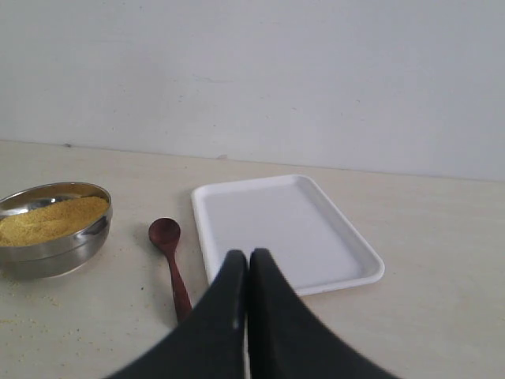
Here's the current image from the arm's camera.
[request] Is the bowl seen at [55, 257] less than 800 millimetres from the gripper's fingertips?
[reply] Yes.
[request] quick check: the spoon seen at [163, 230] left or right of the tool tip
Tell me briefly.
[reply] It's left for the spoon seen at [163, 230].
[request] What lateral offset separates the tray seen at [285, 215] from the gripper's fingertips? Tell me briefly.
[reply] Should be 55 millimetres to the right.
[request] Give me the range from the camera to the tray seen at [285, 215]. Tell me briefly.
[reply] About 559 millimetres from the camera.
